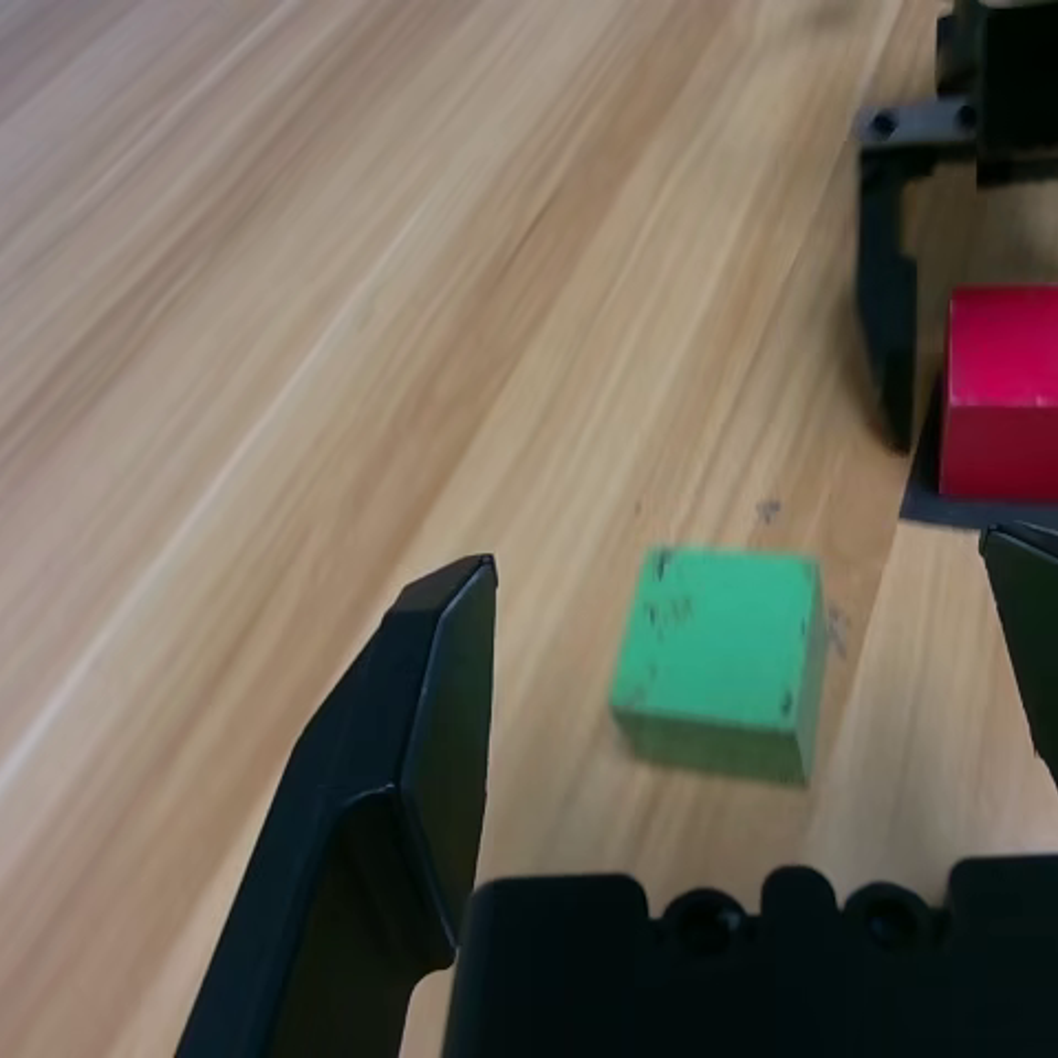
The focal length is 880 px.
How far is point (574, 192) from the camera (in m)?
0.35
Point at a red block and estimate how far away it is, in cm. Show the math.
Pixel: (1039, 369)
Endpoints: (1031, 498), (1042, 287)
Span in pixels = √((1042 − 1031)² + (498 − 287)²) = 211 px
Actual span ≈ 5.3 cm
Distance = focal length × actual span ÷ span in pixels = 880 × 5.3 ÷ 211 = 22.1 cm
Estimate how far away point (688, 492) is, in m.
0.26
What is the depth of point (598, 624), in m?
0.24
